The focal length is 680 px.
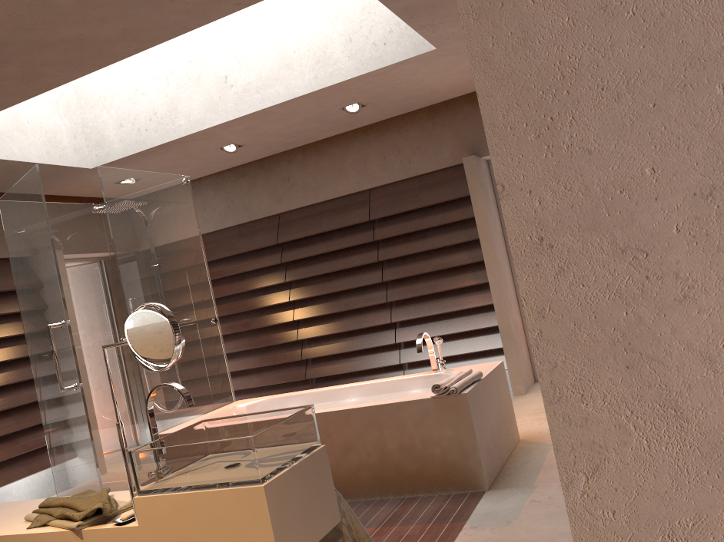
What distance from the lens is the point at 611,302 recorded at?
95cm

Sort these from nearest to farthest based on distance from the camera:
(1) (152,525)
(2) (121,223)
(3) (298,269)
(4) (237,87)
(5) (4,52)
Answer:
(1) (152,525) < (5) (4,52) < (2) (121,223) < (4) (237,87) < (3) (298,269)

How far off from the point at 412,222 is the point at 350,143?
3.14 feet

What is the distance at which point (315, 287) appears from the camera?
6.45 meters

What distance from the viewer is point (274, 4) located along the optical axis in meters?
4.72

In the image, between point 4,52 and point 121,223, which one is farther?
point 121,223

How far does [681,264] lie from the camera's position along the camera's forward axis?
914 mm

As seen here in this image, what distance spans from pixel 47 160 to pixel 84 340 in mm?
1359

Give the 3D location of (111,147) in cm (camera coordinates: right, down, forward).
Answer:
(-197, -97, 536)

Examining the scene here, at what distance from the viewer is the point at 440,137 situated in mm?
5926

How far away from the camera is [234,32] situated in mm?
4862

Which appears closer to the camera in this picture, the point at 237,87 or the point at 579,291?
the point at 579,291

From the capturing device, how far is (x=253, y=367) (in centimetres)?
673

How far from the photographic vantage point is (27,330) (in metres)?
4.50

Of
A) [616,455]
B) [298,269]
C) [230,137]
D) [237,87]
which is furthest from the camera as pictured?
[298,269]

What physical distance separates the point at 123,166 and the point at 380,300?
2463 millimetres

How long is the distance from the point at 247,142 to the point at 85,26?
2.66m

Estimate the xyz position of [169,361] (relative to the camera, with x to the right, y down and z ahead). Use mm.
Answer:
(-511, 240, 1812)

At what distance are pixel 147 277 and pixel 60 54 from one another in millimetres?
1594

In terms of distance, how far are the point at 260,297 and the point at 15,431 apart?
7.83ft

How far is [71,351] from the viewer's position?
3.93 meters

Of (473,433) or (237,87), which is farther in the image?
(237,87)

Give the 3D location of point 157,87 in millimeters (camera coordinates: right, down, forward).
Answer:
(-1537, -1380, 5152)
